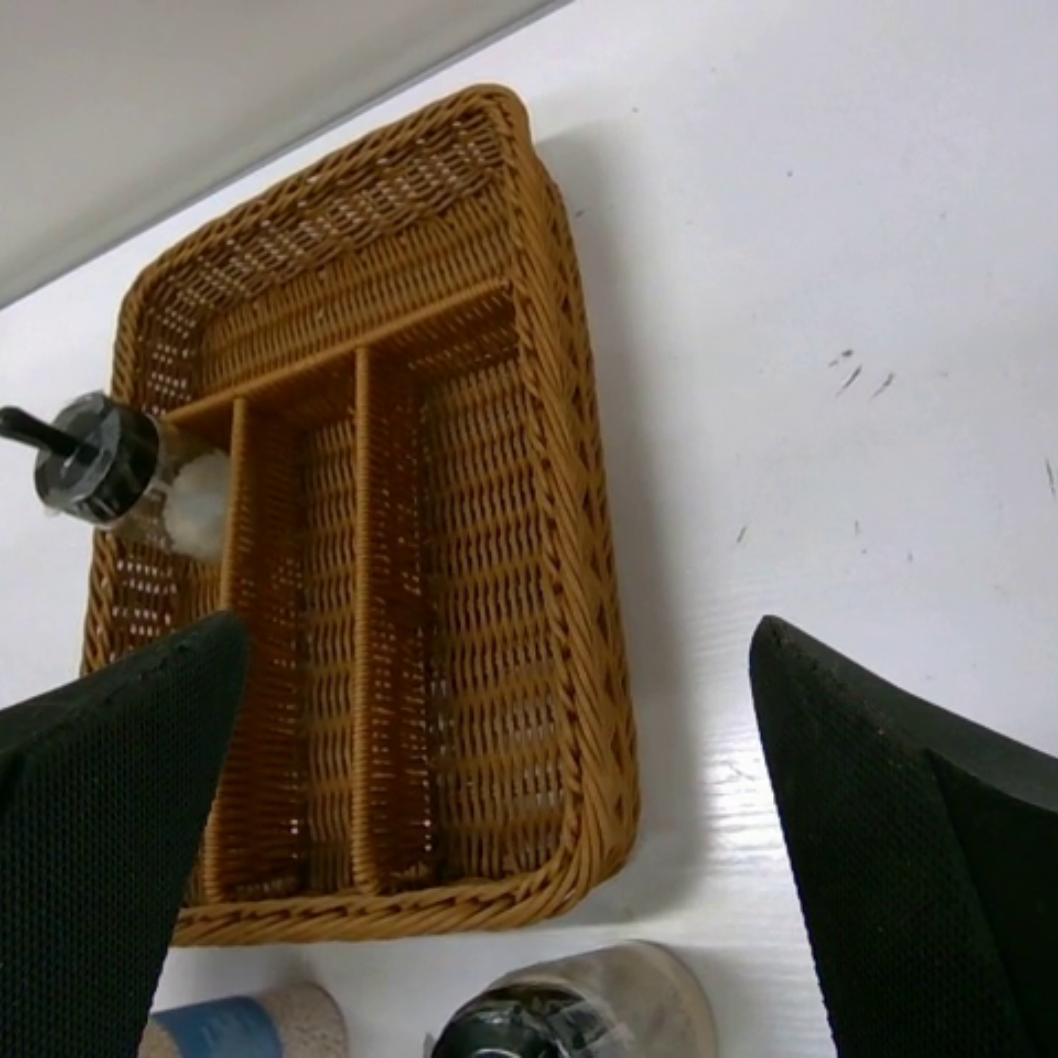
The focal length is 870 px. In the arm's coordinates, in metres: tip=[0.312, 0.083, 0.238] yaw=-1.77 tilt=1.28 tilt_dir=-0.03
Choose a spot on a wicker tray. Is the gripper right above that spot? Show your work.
Wicker tray: pixel (468, 450)
Where the gripper would land: (810, 755)
Offset right in the picture ≈ -0.151 m
Offset up in the picture ≈ 0.157 m
Picture right, in the arm's axes = (cos(yaw), sin(yaw)) = (cos(-1.77), sin(-1.77)) = (-0.198, -0.980)
Picture up, in the arm's axes = (-sin(yaw), cos(yaw)) = (0.980, -0.198)
Move = offset right * picture right + offset up * picture up = -0.151 * (-0.198, -0.980) + 0.157 * (0.980, -0.198) = (0.184, 0.117) m
Target = tip + move = (0.312, 0.083) + (0.184, 0.117) = (0.496, 0.200) m
Distance to move = sqrt(0.184^2 + 0.117^2) = 0.218 m
Lined up (within 0.02 m)? 0.218 >= 0.02, so no
